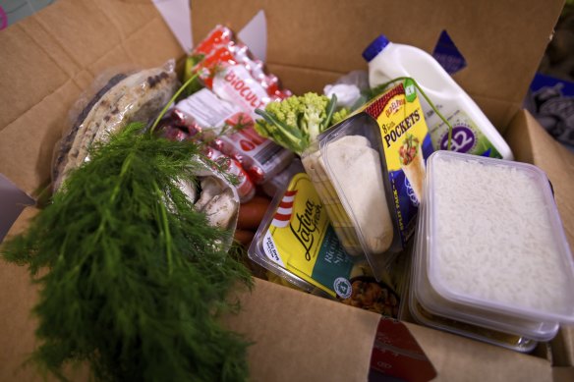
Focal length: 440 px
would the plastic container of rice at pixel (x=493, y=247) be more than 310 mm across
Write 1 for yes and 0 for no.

0

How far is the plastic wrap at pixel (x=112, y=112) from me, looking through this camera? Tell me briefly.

Estimated at 438 mm.

